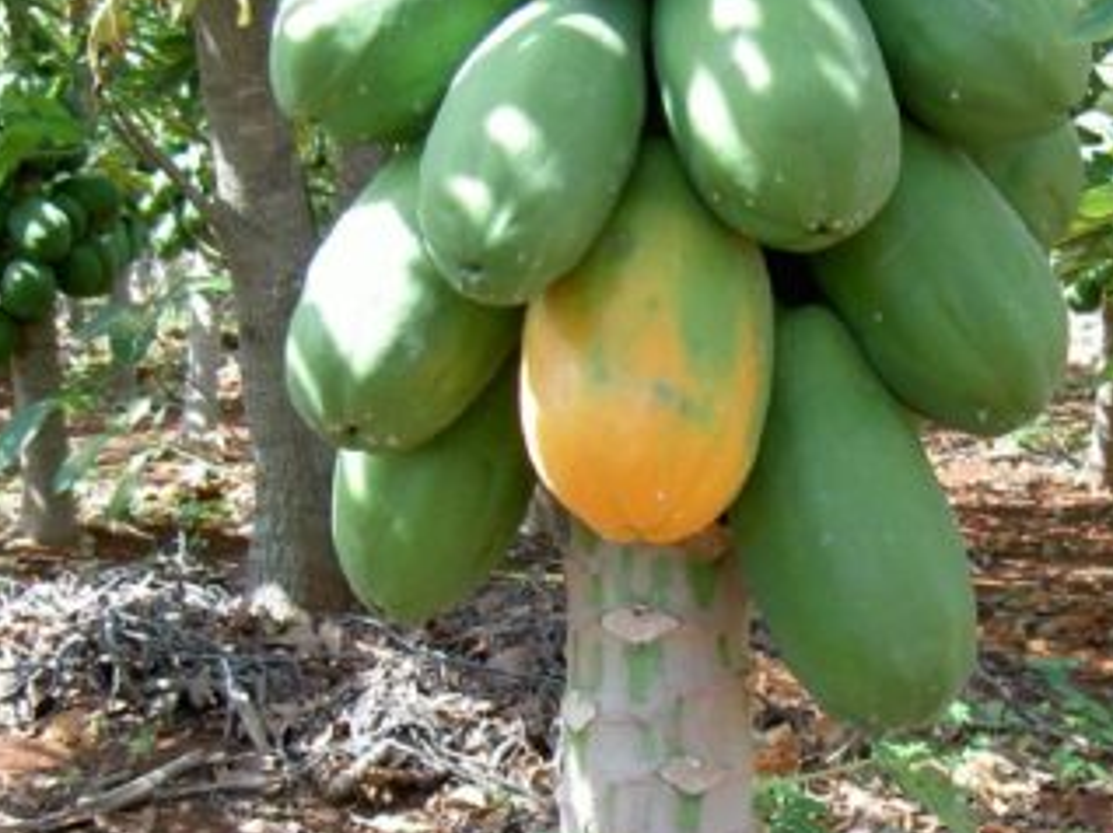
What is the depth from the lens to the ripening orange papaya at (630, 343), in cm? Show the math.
Edge pixels: (653, 139), (653, 548)
Physical size parallel to the image plane ≈ 27.1 cm
Size in pixels = 548 - 139 = 409 px
Focal length ≈ 2150 px
Depth = focal length · physical size / size in pixels = 2150 · 27.1 / 409 = 142.5 cm
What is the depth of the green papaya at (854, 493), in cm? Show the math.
Edge pixels: (779, 317), (947, 708)
Physical size parallel to the image plane ≈ 29.4 cm
Size in pixels = √((947 - 779)² + (708 - 317)²) = 426 px
Depth = focal length · physical size / size in pixels = 2150 · 29.4 / 426 = 148.4 cm
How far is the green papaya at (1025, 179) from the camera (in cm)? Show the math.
Edge pixels: (1019, 140), (1055, 247)
Physical size parallel to the image plane ≈ 8.9 cm
Size in pixels = √((1055 - 1019)² + (247 - 140)²) = 113 px
Depth = focal length · physical size / size in pixels = 2150 · 8.9 / 113 = 169.3 cm
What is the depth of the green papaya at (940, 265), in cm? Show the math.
Edge pixels: (911, 130), (1002, 435)
Physical size parallel to the image plane ≈ 22.4 cm
Size in pixels = √((1002 - 911)² + (435 - 130)²) = 318 px
Depth = focal length · physical size / size in pixels = 2150 · 22.4 / 318 = 151.4 cm
